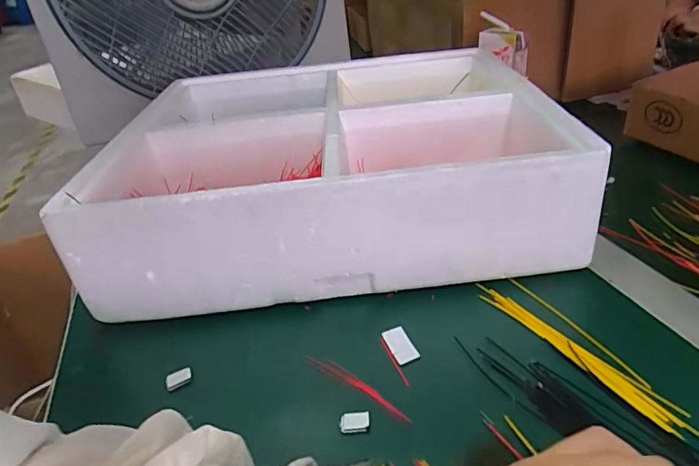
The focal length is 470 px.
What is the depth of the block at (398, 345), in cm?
32.5
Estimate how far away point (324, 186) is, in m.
0.41
